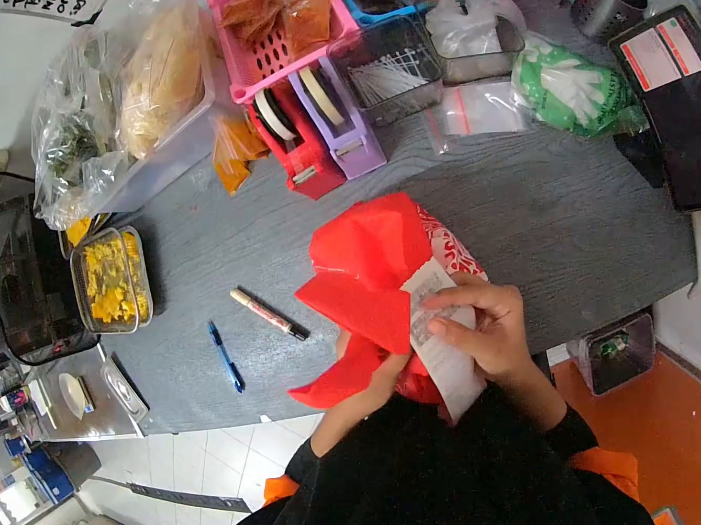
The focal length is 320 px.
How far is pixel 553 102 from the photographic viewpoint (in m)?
0.33

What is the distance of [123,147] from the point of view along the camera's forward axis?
331 mm

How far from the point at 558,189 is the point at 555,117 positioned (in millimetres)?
101

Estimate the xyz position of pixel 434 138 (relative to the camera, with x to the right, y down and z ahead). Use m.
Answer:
(0.108, -0.164, 0.389)

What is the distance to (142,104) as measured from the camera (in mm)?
301

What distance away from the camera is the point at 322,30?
370 mm

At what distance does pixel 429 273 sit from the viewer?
22.2 cm

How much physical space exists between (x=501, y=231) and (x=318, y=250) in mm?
231

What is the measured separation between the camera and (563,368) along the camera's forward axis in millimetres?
998

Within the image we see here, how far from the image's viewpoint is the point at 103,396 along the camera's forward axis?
2.291ft

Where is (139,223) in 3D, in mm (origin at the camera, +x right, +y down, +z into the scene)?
(-437, -92, 563)

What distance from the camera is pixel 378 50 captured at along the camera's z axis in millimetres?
389

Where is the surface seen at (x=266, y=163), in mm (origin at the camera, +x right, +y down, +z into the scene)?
(-128, -153, 467)

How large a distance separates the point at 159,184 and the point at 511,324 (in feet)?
1.94

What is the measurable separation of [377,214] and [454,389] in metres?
0.16

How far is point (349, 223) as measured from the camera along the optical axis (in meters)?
0.30

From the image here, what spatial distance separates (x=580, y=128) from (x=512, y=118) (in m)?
0.10
